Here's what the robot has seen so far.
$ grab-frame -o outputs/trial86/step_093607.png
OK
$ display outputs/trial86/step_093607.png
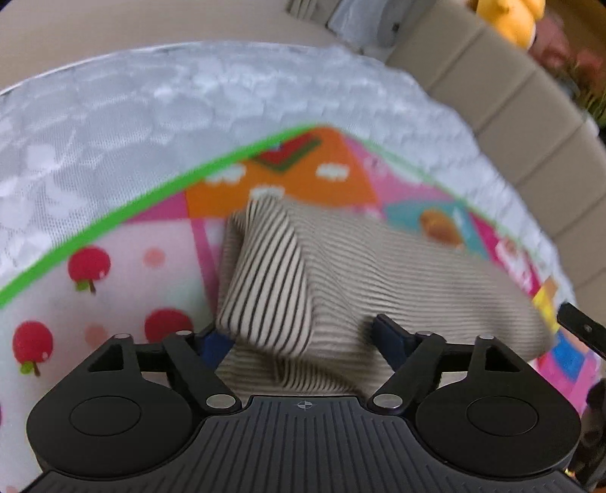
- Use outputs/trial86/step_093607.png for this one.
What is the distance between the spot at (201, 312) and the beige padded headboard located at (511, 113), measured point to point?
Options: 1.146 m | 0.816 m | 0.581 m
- 0.816 m
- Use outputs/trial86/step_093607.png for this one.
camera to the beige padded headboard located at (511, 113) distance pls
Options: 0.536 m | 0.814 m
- 0.536 m
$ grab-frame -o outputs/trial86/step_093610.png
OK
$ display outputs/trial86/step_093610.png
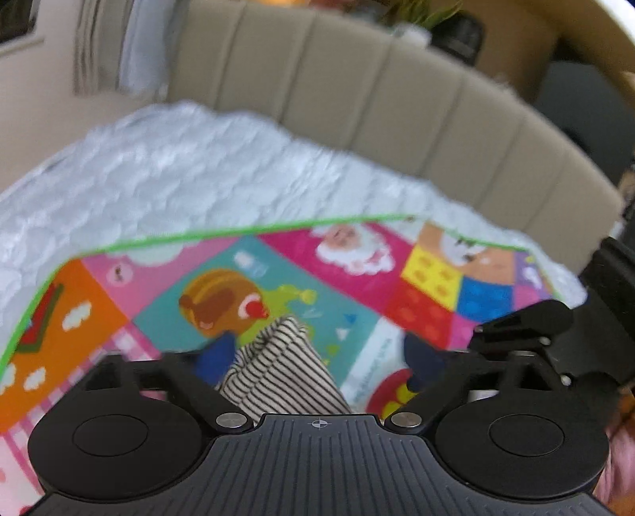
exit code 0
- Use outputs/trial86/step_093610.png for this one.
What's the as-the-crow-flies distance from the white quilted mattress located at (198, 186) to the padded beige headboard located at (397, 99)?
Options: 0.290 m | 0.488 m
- 0.488 m
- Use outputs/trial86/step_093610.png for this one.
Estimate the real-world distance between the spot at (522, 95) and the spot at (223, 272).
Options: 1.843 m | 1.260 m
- 1.260 m
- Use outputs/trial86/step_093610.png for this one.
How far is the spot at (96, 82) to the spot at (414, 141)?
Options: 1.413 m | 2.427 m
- 1.413 m
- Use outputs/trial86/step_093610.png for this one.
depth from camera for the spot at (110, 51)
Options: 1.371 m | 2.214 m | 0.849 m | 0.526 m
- 0.849 m
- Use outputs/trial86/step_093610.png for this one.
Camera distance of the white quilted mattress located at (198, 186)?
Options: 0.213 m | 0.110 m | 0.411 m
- 0.411 m
